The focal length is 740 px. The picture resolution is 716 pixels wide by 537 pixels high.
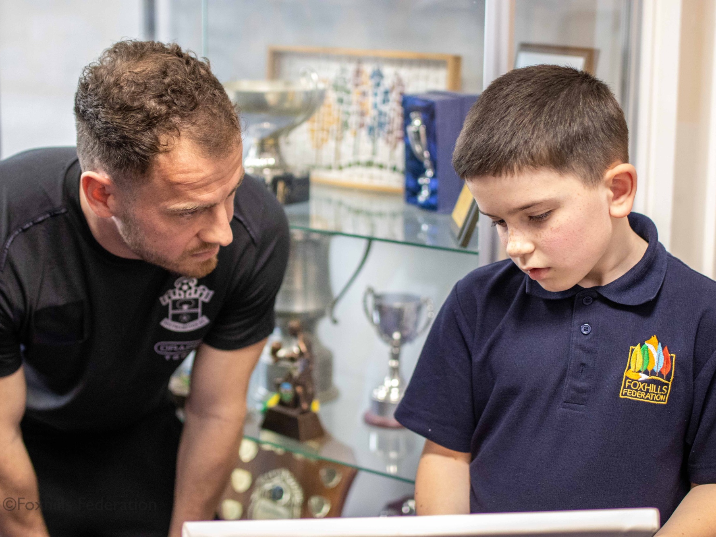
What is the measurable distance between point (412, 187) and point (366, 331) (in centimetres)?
45

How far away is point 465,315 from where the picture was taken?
39.5 inches

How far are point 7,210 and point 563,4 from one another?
930 millimetres

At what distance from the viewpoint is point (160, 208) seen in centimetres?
101

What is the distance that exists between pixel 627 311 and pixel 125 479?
3.26 feet

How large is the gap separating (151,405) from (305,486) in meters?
0.42

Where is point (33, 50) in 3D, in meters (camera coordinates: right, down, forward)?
(-0.92, -0.62, 2.12)

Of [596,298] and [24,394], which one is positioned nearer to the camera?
[596,298]

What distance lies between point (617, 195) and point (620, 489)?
0.35 metres

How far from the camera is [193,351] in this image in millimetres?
1430

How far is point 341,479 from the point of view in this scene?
1605 mm

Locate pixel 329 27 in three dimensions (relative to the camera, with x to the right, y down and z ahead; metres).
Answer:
(-0.07, -0.56, 1.73)

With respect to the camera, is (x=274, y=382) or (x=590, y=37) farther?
(x=274, y=382)

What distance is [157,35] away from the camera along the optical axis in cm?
213

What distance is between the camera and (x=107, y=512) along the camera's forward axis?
140 centimetres

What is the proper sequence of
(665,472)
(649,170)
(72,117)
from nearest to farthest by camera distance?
(665,472), (649,170), (72,117)

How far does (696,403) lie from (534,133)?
14.6 inches

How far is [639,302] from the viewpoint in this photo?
88 cm

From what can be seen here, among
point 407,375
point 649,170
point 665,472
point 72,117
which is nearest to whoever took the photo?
point 665,472

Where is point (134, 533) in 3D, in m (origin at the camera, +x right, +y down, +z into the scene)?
(-0.42, 0.50, 1.40)

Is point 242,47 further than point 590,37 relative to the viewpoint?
Yes

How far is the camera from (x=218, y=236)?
1.03m

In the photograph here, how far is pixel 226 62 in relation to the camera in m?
1.85
